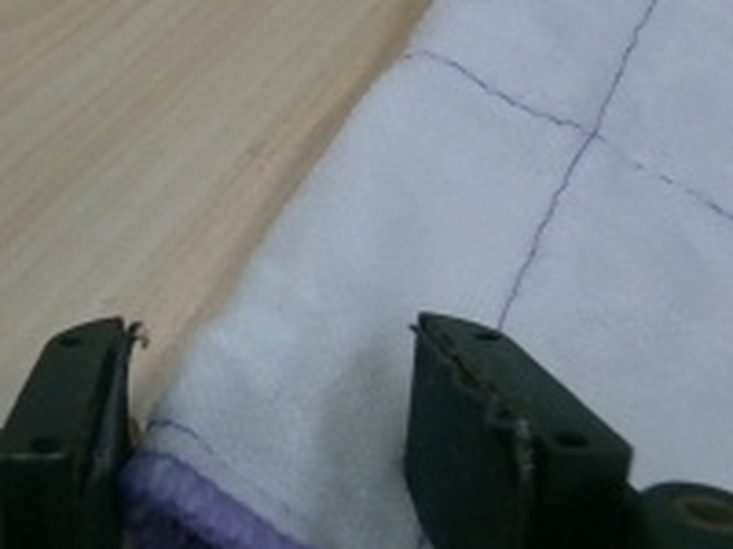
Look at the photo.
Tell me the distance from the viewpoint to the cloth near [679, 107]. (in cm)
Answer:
16.0cm
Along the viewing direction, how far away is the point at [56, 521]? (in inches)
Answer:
2.5in
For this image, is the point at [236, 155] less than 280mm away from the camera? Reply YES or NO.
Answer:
YES
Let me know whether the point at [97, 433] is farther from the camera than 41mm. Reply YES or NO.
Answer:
YES
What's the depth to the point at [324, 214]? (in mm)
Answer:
111mm
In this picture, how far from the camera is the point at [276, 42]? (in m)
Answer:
0.151m
